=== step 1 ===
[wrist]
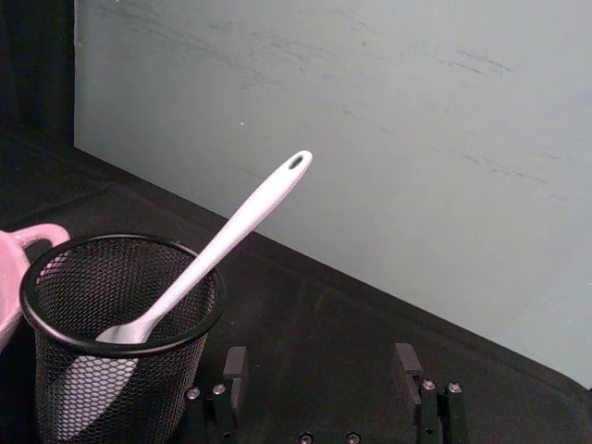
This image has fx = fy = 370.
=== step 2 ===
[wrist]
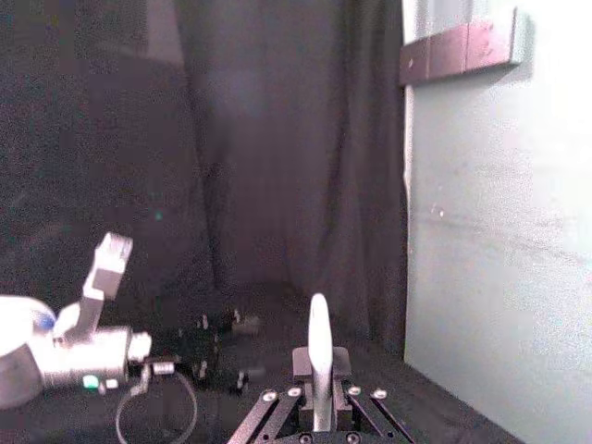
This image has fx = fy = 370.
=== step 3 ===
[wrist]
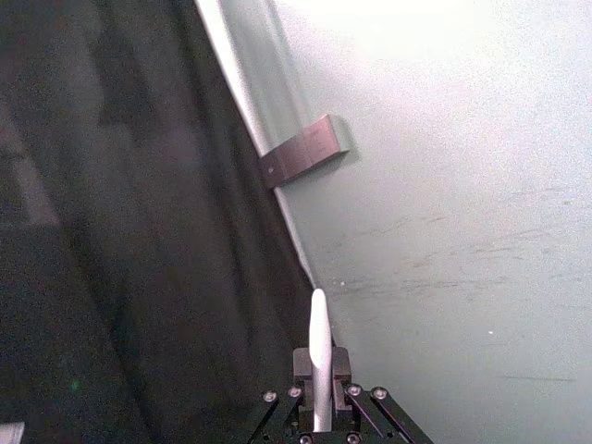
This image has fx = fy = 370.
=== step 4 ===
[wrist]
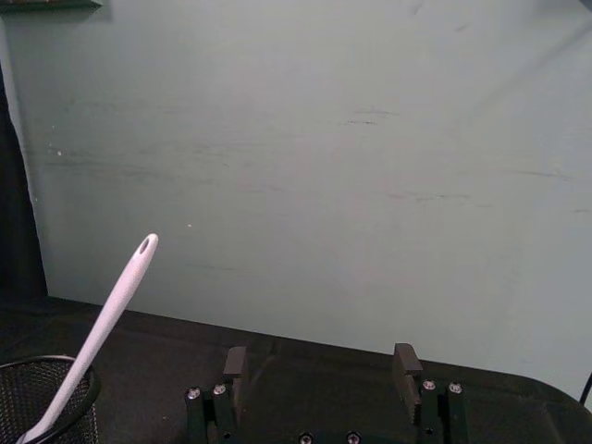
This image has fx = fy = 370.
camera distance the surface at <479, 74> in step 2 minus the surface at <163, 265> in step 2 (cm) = -13.5
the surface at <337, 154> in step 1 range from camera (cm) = 69.3
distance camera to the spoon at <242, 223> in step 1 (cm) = 19.6
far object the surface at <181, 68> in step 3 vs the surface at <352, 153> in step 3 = surface at <181, 68> in step 3
